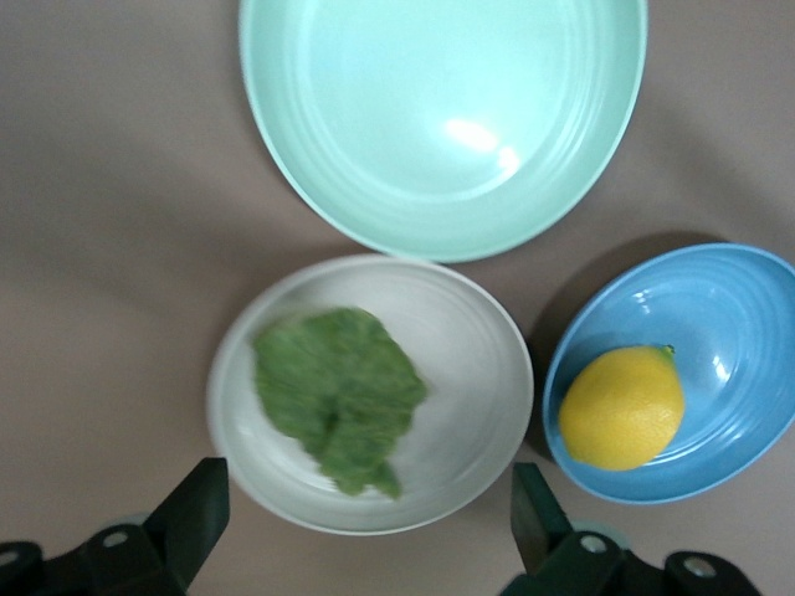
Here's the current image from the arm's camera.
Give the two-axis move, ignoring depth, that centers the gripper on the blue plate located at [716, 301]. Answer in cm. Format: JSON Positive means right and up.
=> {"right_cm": 22.4, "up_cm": 4.9}
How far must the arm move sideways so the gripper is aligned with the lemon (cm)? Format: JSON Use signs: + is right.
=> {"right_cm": 14.5}
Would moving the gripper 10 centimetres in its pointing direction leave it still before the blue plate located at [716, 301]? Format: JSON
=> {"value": true}
